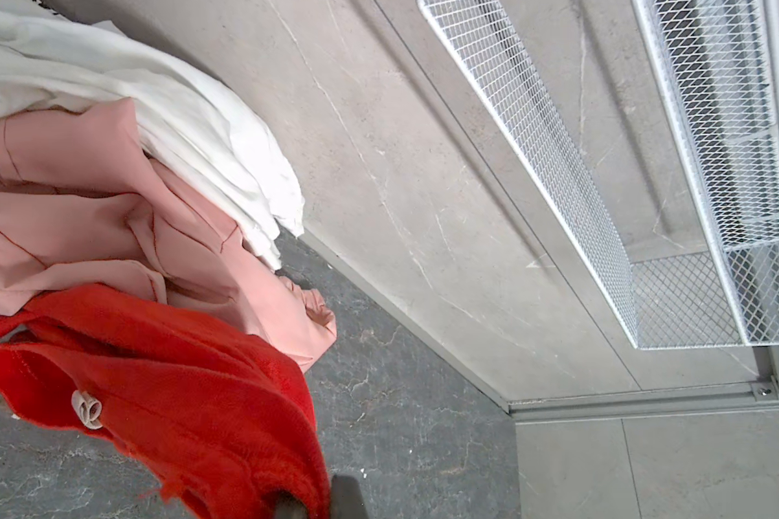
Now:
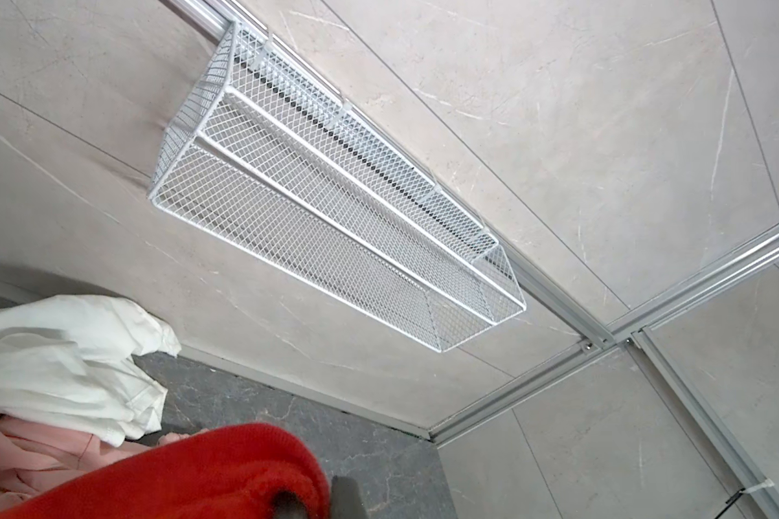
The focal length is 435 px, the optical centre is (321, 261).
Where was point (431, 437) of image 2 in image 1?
[510, 411]
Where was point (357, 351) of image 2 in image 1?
[489, 300]
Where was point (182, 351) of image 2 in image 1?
[303, 235]
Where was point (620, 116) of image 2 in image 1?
out of view
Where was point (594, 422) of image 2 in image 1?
[734, 477]
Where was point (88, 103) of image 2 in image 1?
out of view
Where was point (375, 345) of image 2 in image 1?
[514, 302]
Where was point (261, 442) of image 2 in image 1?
on the gripper
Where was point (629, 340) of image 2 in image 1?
out of view
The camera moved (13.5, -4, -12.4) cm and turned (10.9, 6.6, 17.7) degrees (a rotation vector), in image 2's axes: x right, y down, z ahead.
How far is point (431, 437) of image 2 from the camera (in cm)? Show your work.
Match in image 1: (510, 411)
Lens distortion: small, but non-square pixels can throw off triangulation
Depth ≈ 104.6 cm
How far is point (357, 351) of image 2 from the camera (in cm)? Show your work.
Match in image 1: (489, 300)
Lens distortion: small
Without the rotation = (489, 300) rotated by (-10.9, -6.6, -17.7) degrees = (454, 336)
Parallax in x = 454 − 357 = 97 px
Pixels from centre = 454 − 321 = 133 px
Depth = (focal length × move right − pixels from centre × move ahead) / parallax = (435 × 13.5 − 133 × (-12.4)) / 97 = (5872.5 − (-1649.2)) / 97 = 7521.7 / 97 = 77.5 cm
